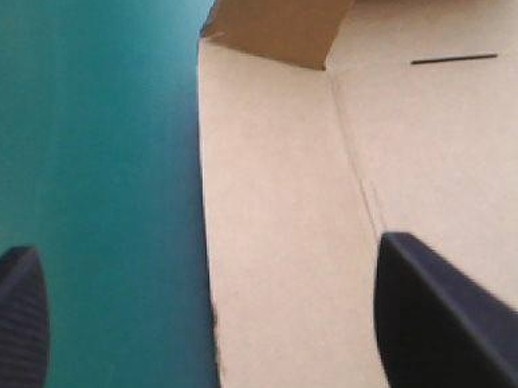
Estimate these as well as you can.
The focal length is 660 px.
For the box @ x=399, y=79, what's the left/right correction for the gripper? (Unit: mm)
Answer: right: 139 mm
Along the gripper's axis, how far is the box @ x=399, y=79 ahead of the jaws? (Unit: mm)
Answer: approximately 339 mm
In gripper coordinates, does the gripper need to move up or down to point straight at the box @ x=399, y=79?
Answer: down
